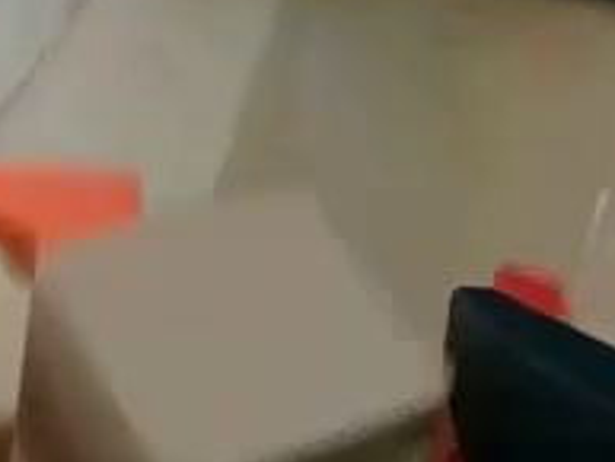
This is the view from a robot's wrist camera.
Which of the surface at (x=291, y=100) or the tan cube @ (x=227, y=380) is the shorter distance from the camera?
the tan cube @ (x=227, y=380)

